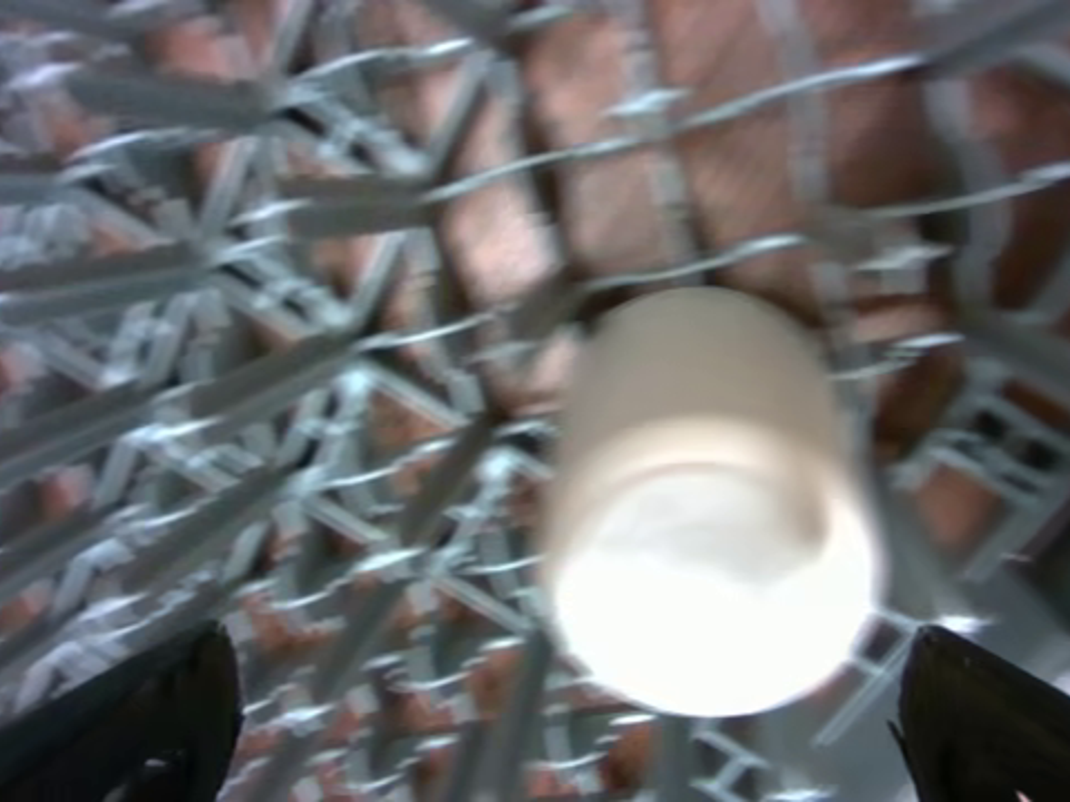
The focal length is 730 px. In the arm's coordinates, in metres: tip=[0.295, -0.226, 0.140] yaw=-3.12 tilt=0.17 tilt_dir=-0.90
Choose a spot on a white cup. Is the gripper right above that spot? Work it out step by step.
White cup: pixel (707, 502)
Going straight down, the gripper lands at: (594, 500)
Error right in the image ~ 0.021 m
Error up in the image ~ 0.002 m
Image right, in the arm's axes = (cos(yaw), sin(yaw)) = (cos(-3.12), sin(-3.12)) = (-1.000, -0.022)
Image up, in the arm's axes = (-sin(yaw), cos(yaw)) = (0.022, -1.000)
Move = error right * image right + error up * image up = 0.021 * (-1.000, -0.022) + 0.002 * (0.022, -1.000) = (-0.021, -0.002) m
Target = tip + move = (0.295, -0.226) + (-0.021, -0.002) = (0.274, -0.228) m
Distance to move = sqrt((-0.021)**2 + (-0.002)**2) = 0.021 m
Lined up (within 0.02 m)? 0.021 >= 0.02, so no
